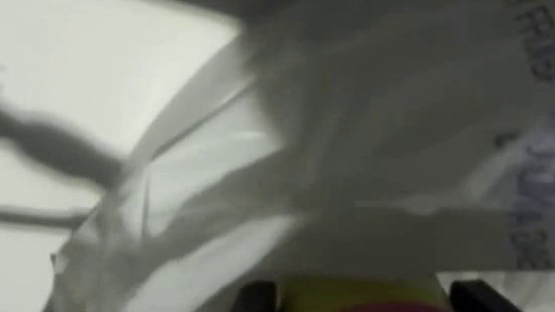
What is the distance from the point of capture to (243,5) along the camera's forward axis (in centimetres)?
16.9

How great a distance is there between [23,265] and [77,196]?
0.101 ft

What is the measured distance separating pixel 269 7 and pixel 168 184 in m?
0.046

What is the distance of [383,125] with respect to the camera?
154mm

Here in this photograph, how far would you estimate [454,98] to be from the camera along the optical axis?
15.3 cm

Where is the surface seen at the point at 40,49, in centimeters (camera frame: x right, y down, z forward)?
(-5.5, -2.5, 17.3)

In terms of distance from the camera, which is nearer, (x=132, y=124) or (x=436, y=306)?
(x=436, y=306)

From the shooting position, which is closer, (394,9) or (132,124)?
(394,9)

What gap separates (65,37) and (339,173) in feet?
0.234

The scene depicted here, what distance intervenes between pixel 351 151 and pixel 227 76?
0.110 ft

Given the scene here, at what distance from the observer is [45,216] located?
0.199 meters

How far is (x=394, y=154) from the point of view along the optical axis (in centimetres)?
15.4

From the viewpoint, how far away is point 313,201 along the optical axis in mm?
156

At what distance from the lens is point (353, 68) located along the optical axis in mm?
156

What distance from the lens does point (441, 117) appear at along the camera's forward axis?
0.154 meters

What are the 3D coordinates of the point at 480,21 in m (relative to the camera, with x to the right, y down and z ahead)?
(0.040, -0.026, 0.153)

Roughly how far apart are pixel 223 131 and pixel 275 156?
12 millimetres

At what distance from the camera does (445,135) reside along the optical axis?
0.154m

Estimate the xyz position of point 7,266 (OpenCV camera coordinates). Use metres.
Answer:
(-0.078, 0.032, 0.209)

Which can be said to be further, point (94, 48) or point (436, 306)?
point (94, 48)

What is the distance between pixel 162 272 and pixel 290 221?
0.033m
